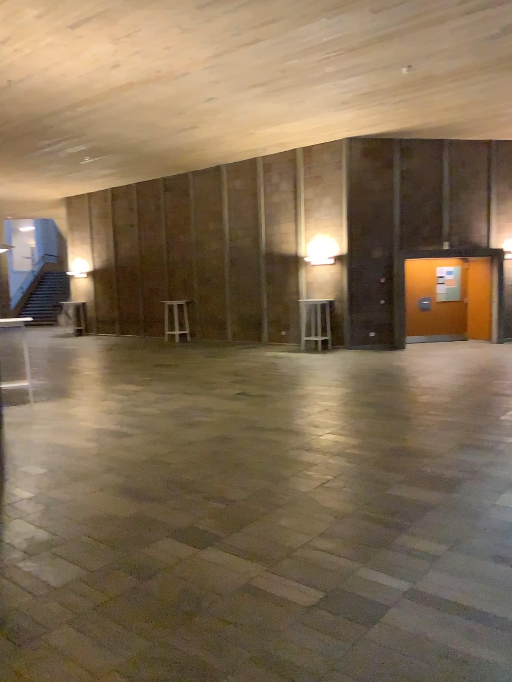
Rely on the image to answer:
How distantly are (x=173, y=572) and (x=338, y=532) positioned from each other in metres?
1.07

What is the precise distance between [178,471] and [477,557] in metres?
2.40

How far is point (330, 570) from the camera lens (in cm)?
306

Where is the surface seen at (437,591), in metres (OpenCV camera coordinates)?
(0.91, 1.29, 2.84)

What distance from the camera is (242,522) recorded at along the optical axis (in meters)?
3.70

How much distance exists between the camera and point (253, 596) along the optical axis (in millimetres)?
2814

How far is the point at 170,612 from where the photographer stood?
2701 millimetres

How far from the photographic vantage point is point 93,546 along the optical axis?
3402mm

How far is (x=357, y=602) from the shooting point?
275 centimetres

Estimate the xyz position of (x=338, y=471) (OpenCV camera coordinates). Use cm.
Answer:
(68, 113, 463)

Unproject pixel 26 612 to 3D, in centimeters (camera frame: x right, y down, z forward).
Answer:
(-110, 134, 273)

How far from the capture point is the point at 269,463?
484cm

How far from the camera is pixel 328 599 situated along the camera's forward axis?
109 inches

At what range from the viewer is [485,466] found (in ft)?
15.4
